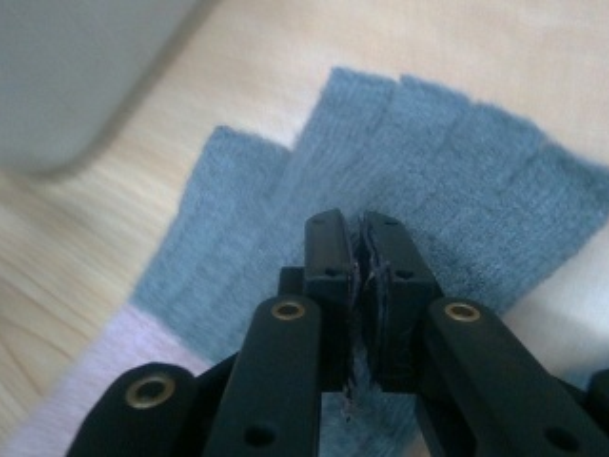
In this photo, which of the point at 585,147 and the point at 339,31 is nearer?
the point at 585,147

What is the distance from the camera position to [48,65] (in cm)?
12.9

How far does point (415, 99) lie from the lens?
11.6 cm

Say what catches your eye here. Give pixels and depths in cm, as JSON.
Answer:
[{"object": "grey knit", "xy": [478, 179], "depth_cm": 9.5}]

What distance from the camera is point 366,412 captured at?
0.08 meters

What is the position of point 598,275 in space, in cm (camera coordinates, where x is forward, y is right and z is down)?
(11.2, 8.1, 1.3)

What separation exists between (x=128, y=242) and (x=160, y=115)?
0.173ft

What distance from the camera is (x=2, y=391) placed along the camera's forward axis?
13.5 centimetres

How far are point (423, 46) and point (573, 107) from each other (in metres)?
0.06

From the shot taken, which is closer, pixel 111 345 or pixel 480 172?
pixel 480 172

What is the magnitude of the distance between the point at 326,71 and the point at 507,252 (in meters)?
0.10

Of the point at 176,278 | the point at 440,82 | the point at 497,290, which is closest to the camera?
the point at 497,290

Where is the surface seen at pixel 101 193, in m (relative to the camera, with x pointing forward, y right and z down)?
(0.155, -0.076, -0.013)

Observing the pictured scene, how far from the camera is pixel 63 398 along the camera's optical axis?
0.13 meters

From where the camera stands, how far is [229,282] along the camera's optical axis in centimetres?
10.2

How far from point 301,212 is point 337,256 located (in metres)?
0.03

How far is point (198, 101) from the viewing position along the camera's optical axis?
6.36 inches

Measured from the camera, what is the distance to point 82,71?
14.0 cm
